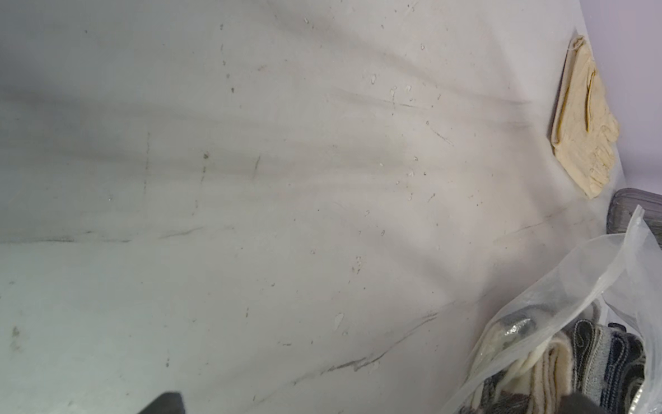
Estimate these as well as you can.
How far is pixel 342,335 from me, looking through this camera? roughly 24.1 cm
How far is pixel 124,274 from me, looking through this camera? roughly 16.1 cm
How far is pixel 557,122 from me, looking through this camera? roughly 40.8 cm
